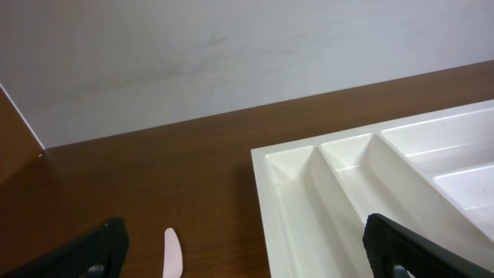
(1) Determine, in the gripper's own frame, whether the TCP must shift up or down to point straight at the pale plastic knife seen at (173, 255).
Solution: down
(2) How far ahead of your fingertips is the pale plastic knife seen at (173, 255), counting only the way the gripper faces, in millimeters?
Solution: 131 mm
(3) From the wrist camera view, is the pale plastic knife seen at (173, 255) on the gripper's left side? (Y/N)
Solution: Y
